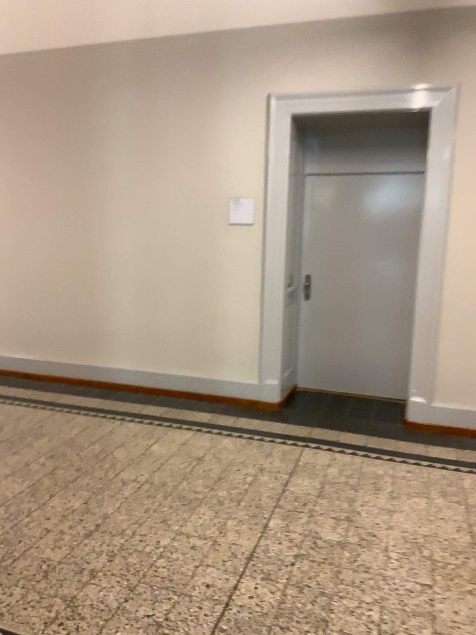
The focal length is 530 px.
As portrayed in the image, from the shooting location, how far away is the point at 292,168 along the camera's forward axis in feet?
13.7

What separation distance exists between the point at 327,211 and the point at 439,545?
9.69 ft

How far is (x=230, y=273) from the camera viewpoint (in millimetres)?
4438

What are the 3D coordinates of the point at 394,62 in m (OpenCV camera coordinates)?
(1.12, -1.77, 3.79)

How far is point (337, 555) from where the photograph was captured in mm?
2463

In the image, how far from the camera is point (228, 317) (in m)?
4.51

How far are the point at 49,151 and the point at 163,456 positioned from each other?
9.86 feet

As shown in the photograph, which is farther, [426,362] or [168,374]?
[168,374]

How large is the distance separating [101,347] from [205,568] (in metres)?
2.93

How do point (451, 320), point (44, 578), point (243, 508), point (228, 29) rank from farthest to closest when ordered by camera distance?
1. point (228, 29)
2. point (451, 320)
3. point (243, 508)
4. point (44, 578)

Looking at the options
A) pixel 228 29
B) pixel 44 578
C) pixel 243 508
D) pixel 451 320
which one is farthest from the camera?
pixel 228 29

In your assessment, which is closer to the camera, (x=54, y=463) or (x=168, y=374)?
(x=54, y=463)

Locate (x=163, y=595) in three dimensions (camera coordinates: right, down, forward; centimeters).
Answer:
(-30, 118, 219)

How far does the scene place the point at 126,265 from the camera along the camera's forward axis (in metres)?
4.74

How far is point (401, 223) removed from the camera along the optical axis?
453 centimetres

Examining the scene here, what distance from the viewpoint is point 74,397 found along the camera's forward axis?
4.49 meters

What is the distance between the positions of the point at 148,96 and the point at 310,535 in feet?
11.8

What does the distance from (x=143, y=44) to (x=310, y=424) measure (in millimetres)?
3364

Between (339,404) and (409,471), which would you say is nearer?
(409,471)

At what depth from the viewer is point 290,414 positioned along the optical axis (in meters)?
4.28

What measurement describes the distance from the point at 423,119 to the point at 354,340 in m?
1.94

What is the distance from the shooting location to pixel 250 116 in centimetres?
418

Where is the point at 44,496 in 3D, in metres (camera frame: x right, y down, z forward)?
(-1.06, 1.02, 2.93)
